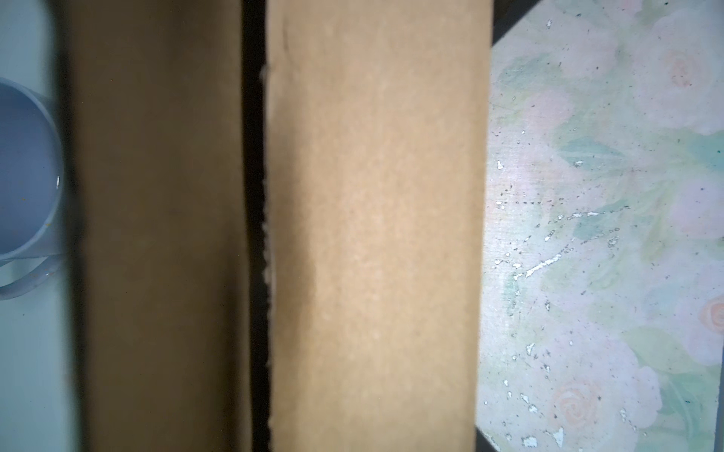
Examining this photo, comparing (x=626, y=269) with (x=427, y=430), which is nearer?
(x=427, y=430)

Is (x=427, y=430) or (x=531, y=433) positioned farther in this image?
(x=531, y=433)

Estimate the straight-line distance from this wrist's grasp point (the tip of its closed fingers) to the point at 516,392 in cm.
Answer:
20.5

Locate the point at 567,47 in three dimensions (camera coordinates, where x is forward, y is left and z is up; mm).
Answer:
(210, -177, 151)

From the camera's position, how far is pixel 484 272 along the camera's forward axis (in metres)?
0.22

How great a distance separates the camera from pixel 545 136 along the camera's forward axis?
0.21 m

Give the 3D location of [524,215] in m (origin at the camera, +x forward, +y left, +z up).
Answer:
(0.217, -0.146, 0.021)

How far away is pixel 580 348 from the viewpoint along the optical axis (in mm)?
217

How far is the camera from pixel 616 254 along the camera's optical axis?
0.21 metres

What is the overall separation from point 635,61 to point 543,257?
165mm

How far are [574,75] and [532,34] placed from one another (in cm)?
4.6

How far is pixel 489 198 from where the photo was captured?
8.59 inches

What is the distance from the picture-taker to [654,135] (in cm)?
20.7

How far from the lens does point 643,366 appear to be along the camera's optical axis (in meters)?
0.21

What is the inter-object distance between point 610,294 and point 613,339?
1.42 inches

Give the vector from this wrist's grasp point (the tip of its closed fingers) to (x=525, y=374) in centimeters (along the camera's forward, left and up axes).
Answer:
(12.6, -15.1, -5.8)

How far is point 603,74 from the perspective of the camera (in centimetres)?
20.9

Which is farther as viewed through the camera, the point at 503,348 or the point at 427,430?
the point at 503,348

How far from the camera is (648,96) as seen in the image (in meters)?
0.21

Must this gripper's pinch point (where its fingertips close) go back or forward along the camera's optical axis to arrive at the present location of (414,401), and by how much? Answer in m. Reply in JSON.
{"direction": "back", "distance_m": 0.047}

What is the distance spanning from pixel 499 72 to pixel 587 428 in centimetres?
29.7

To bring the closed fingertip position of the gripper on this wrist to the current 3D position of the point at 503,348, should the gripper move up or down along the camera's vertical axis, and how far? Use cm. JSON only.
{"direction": "down", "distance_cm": 3.7}

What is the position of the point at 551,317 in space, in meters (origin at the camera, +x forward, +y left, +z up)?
(0.218, -0.171, -0.061)

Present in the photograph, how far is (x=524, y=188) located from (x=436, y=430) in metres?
0.22

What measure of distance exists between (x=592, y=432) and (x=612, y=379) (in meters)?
0.05
